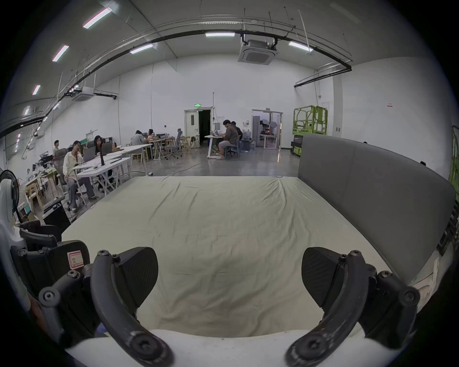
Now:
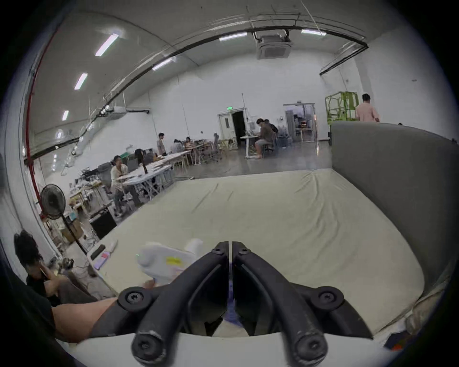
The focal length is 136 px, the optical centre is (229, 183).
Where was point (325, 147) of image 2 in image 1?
[286, 155]
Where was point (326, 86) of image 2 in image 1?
[298, 98]
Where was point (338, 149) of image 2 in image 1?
[307, 160]
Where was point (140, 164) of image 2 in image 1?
[98, 154]
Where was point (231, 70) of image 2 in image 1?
[208, 68]
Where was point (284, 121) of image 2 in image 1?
[249, 125]
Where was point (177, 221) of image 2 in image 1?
[135, 225]
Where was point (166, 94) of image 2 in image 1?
[137, 81]
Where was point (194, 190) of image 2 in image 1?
[153, 188]
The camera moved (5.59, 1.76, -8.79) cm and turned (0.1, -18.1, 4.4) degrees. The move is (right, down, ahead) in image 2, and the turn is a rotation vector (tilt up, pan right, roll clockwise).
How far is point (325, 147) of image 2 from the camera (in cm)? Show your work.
Match in image 1: (286, 155)
Lens distortion: too large to triangulate
Estimated depth ≈ 463.9 cm
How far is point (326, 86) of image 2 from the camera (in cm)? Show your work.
Match in image 1: (298, 98)
Lens distortion: too large to triangulate
Estimated depth ≈ 470.2 cm
